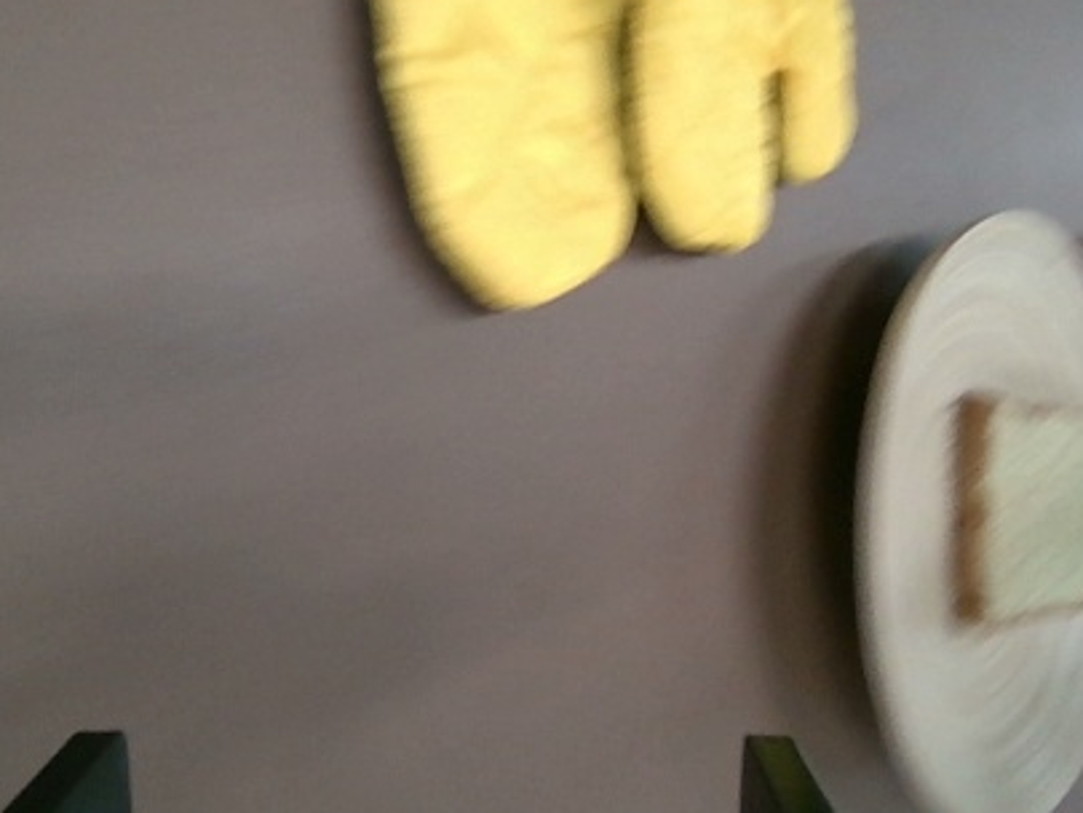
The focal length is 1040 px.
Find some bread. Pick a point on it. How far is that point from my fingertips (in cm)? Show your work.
Where the fingertips would meet: at (435, 796), depth ≈ 16.4 cm
Bread: at (1046, 488), depth ≈ 56.2 cm
Ahead = object depth - fingertip depth = 56.2 - 16.4 = 39.8 cm
Right of the fingertips ≈ 30.8 cm
Down from the fingertips ≈ -1.7 cm
Total distance = sqrt(ahead^2 + right^2 + down^2) = sqrt(39.8^2 + 30.8^2 + (-1.7)^2) = 50.4 cm
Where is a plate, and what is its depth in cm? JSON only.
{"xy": [993, 712], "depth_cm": 53.0}
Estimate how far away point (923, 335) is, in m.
0.482
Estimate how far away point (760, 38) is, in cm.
40.9
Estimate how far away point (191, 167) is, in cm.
27.1
